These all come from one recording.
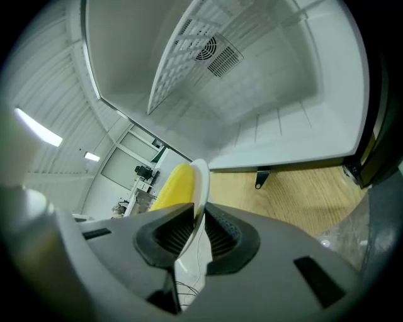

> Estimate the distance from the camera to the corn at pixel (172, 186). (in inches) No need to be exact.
5 inches
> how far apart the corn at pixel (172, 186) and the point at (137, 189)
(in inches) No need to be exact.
114 inches
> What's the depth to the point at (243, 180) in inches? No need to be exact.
10 inches
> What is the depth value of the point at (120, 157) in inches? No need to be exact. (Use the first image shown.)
158 inches
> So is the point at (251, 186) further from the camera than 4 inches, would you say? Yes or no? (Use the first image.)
yes
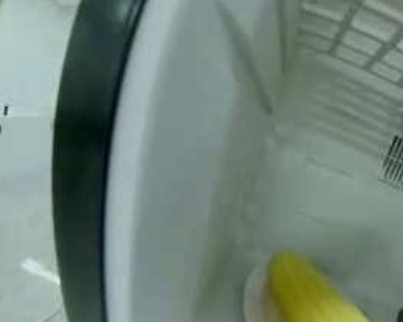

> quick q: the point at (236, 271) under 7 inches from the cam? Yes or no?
no
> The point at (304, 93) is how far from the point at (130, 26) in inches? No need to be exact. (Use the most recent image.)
9 inches
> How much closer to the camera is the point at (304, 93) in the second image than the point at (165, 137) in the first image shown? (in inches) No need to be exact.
2 inches
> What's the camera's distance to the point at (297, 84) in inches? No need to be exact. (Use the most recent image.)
9 inches
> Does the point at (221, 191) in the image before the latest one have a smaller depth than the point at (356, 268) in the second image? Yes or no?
no
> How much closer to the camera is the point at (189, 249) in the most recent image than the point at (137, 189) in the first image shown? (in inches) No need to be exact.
87 inches
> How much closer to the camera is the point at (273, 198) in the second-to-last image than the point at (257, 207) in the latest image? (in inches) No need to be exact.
3 inches
